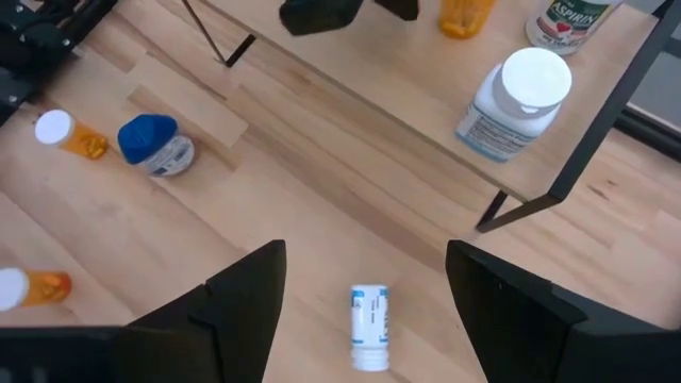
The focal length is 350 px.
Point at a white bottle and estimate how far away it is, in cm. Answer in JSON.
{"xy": [526, 85], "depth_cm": 19.8}
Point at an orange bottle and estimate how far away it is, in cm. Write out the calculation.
Position in the image: (469, 20)
Edges: (439, 19), (485, 19)
Size in the image = 485 - 439 = 46 px
Real size: about 3.6 cm
Depth = focal length * real size / size in the image = 350 * 3.6 / 46 = 27.4 cm
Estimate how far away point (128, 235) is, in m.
0.44
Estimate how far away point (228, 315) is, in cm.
6.3
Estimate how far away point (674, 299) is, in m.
0.37
